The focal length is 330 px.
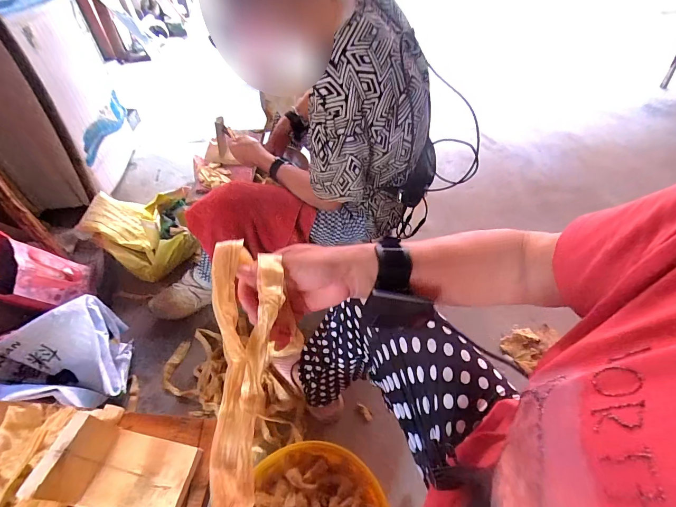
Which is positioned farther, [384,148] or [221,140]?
[221,140]

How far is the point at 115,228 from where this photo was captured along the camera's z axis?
1046 millimetres

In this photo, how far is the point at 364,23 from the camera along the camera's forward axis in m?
0.569

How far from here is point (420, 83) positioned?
67.3 centimetres

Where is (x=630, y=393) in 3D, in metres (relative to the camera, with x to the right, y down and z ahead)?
(0.152, 0.073, 0.172)

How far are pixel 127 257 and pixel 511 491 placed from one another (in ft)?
3.709

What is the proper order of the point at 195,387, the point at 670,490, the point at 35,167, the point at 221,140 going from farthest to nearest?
the point at 35,167 → the point at 221,140 → the point at 195,387 → the point at 670,490

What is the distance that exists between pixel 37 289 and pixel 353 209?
2.725 feet

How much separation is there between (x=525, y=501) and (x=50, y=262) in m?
1.133

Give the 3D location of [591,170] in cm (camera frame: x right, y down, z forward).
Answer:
(136.6, -44.8, 178.1)

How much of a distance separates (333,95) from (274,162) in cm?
26.9

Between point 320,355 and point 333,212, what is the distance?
0.366 metres

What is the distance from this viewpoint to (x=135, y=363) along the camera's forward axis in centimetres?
90.7

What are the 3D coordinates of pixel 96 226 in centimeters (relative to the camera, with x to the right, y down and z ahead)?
(-73.7, -8.1, 100.9)

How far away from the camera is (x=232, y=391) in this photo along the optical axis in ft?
0.880

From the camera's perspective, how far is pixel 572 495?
0.177 meters

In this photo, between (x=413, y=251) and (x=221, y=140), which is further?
(x=221, y=140)

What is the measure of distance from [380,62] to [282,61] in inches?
15.54

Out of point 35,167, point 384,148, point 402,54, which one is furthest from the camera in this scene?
point 35,167

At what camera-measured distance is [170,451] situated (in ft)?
1.252

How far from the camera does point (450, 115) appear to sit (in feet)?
5.074

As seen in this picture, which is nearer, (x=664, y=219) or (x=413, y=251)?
(x=664, y=219)

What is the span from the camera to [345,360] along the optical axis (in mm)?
635
